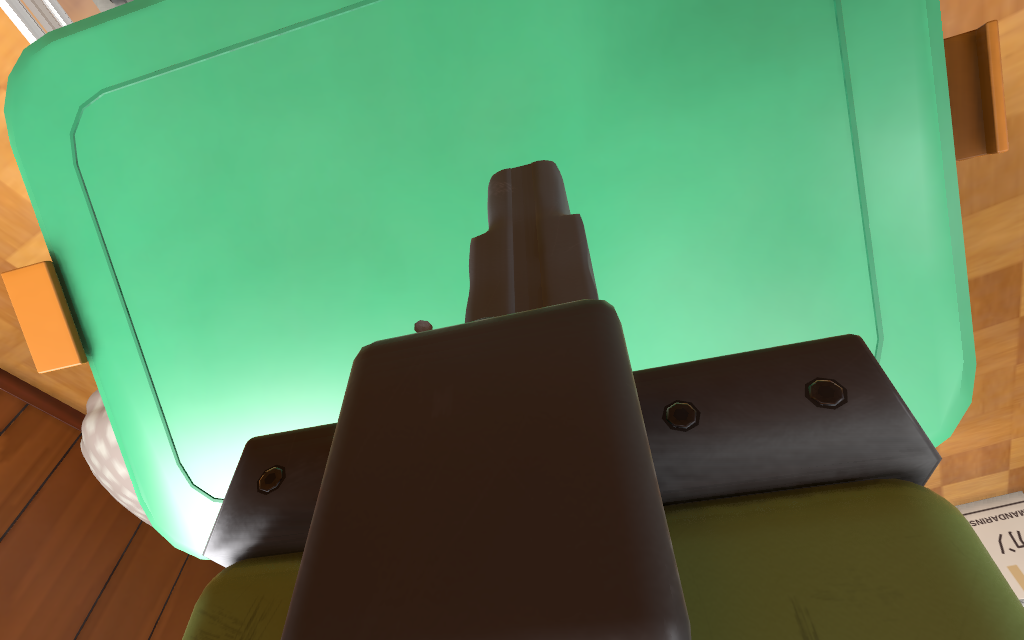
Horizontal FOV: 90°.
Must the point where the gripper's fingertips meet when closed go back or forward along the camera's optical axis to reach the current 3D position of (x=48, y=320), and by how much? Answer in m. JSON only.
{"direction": "forward", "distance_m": 0.087}

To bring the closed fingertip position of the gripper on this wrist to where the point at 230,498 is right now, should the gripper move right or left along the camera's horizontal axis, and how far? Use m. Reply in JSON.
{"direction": "left", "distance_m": 0.049}

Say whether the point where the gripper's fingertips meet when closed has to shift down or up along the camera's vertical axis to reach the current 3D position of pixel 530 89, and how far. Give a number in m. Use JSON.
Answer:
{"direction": "up", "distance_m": 0.054}

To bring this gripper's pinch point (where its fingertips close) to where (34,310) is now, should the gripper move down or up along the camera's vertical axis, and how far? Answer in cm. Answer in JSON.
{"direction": "down", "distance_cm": 3.0}

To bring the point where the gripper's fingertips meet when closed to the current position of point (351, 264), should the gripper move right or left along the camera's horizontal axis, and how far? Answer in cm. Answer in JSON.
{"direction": "left", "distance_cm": 7.5}

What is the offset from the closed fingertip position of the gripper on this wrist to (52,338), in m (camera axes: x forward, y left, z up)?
(0.088, 0.223, -0.043)

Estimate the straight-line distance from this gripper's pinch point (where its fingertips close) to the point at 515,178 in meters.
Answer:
0.016

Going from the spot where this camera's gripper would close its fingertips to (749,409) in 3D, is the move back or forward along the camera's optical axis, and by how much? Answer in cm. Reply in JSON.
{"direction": "back", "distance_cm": 8.9}

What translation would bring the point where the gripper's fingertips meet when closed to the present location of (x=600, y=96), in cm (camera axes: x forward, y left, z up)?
(4.0, -2.7, 5.0)

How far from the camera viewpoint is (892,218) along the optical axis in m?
0.188

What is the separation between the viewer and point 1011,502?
1.299m

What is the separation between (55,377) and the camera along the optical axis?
1026 mm

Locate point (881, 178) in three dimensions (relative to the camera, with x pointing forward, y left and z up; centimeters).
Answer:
(18.6, -13.4, 5.1)

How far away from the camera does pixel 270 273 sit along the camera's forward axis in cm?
22.7

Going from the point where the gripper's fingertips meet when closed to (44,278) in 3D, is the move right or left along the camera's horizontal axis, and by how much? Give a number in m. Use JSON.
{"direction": "left", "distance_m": 0.222}

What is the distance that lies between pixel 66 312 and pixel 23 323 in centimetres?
2.3

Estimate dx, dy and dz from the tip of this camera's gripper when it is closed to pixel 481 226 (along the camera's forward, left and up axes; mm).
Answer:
(56, 19, 4)

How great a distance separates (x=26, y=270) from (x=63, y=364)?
0.151 feet

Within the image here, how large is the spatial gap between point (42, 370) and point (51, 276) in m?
0.047

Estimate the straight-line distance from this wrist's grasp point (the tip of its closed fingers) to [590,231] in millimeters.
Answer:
56
